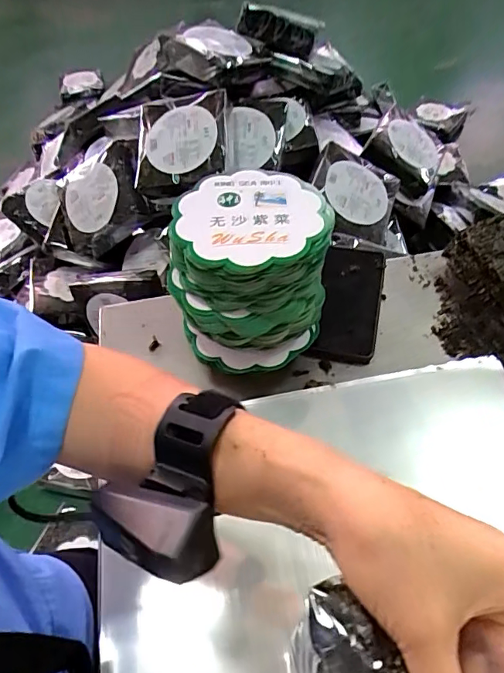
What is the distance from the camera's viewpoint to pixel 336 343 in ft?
1.748

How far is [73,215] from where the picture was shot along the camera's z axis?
1.057 m

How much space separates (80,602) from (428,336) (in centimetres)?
42.9

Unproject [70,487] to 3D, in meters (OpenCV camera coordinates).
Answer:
(-0.379, 0.316, 1.025)

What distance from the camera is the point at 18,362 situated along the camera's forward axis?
0.281 meters

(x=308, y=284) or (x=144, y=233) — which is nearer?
(x=308, y=284)

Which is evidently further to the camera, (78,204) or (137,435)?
(78,204)

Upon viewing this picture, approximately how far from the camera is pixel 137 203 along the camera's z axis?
1.006m

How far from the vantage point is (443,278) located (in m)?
0.597

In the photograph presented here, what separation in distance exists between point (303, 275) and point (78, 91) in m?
1.804

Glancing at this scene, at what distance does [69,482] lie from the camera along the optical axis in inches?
40.14

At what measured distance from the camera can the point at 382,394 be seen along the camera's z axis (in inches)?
19.48

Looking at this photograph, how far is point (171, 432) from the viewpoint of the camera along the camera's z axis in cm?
25.6

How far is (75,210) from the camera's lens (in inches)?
41.39

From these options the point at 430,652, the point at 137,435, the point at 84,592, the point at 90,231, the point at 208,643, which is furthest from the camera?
the point at 90,231

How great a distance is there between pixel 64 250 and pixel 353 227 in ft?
2.106

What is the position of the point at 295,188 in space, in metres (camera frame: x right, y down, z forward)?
(0.041, -0.137, 0.455)

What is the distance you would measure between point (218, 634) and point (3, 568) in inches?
10.13

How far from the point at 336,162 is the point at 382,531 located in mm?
897

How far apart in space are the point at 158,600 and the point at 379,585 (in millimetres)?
414

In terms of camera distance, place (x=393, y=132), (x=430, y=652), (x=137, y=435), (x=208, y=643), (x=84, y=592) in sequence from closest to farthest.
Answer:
(x=430, y=652) < (x=137, y=435) < (x=84, y=592) < (x=208, y=643) < (x=393, y=132)

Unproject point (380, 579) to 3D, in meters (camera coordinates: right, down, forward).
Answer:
(0.052, 0.099, 0.200)

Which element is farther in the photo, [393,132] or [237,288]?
[393,132]
